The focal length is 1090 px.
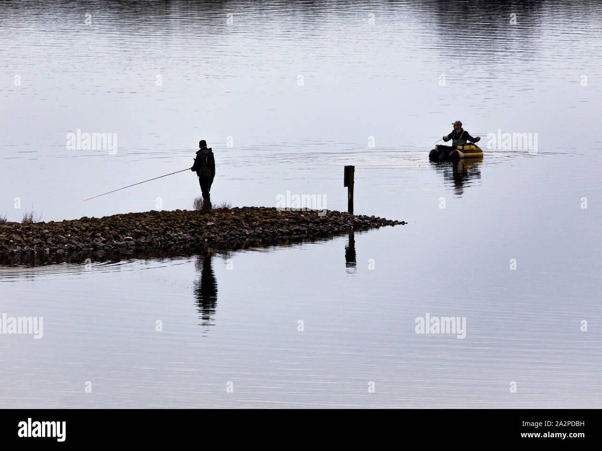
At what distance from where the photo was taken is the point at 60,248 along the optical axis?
89.4 feet

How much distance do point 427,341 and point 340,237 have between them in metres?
11.0

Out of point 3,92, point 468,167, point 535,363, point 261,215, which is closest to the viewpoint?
point 535,363

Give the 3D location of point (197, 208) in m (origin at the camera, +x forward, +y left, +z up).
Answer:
(31.78, 3.04, 0.49)

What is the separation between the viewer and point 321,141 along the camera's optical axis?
55.6 metres

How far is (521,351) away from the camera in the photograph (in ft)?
61.1

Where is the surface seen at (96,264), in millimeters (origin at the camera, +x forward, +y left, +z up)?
(25907, 4889, -929)

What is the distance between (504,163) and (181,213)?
68.4ft

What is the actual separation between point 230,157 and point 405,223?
711 inches

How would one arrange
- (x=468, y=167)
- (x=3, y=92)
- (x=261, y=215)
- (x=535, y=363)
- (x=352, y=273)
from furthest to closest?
(x=3, y=92)
(x=468, y=167)
(x=261, y=215)
(x=352, y=273)
(x=535, y=363)

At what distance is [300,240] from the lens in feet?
96.8

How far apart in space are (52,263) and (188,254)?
3453mm

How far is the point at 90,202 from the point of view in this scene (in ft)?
124

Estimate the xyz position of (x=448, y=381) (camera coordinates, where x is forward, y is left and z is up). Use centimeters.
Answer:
(1687, -230, -243)

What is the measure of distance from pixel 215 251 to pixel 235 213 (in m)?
3.64

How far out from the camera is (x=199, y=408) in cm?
1550

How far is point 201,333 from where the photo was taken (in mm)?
19610

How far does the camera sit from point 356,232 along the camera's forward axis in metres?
31.0

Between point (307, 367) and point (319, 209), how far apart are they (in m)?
16.9

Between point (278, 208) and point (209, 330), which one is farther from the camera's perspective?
point (278, 208)

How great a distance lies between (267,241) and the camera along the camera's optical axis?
29.4 meters

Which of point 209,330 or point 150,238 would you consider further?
point 150,238

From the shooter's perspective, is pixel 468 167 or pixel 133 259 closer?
pixel 133 259
